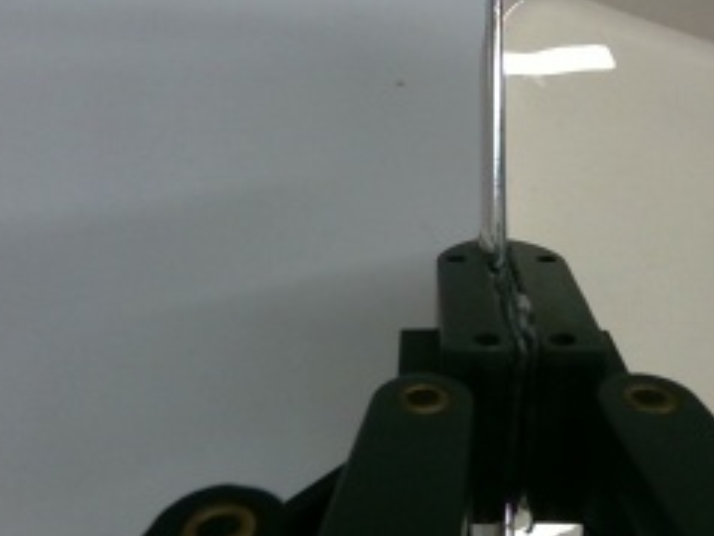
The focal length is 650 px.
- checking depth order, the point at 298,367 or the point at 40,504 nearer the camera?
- the point at 40,504
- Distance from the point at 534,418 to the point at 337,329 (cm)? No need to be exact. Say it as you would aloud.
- thirteen centimetres
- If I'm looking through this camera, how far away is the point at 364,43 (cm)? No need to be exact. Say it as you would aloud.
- twenty-five centimetres
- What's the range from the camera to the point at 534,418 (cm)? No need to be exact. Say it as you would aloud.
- eight centimetres
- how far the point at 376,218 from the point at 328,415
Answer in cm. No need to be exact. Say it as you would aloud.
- seven centimetres
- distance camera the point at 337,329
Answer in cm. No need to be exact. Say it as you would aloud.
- twenty centimetres
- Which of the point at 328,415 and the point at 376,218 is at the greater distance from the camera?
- the point at 376,218
